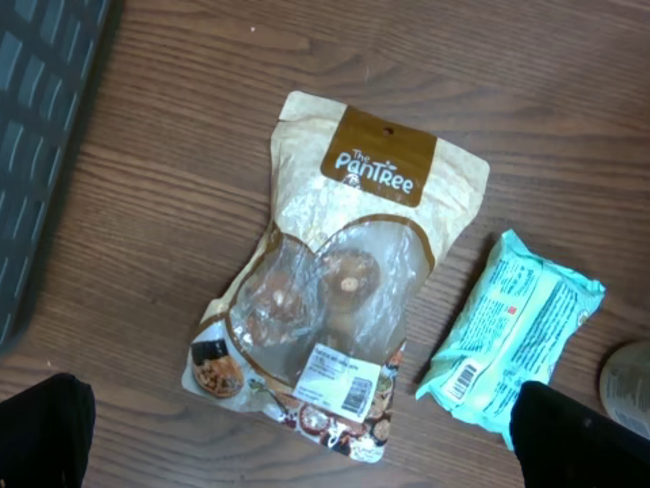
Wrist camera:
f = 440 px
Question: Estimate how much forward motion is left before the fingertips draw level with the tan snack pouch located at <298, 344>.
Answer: 15.6cm from the fingertips.

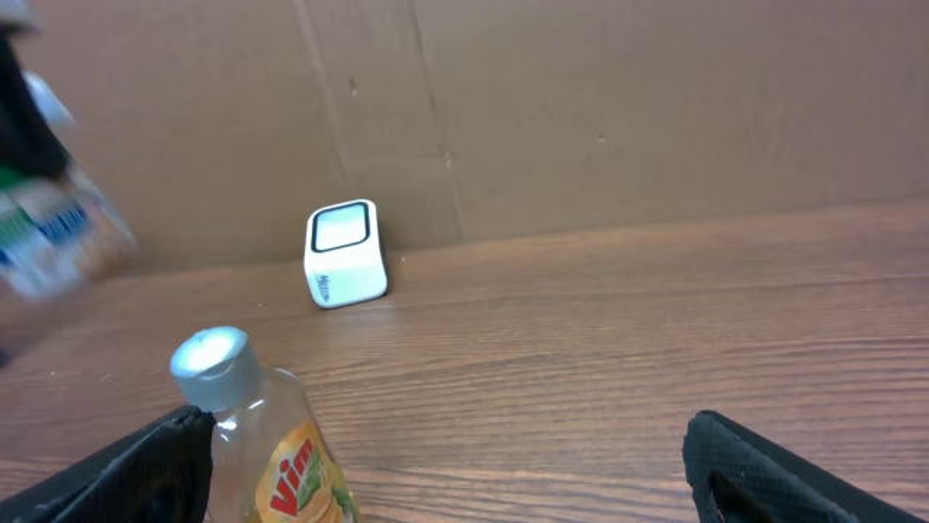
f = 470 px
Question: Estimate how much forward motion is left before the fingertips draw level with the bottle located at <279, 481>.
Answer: 7.5cm from the fingertips.

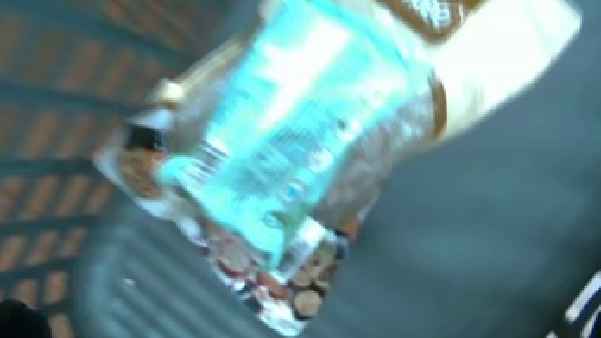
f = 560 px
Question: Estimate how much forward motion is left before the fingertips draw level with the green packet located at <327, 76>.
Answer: 17.2cm from the fingertips.

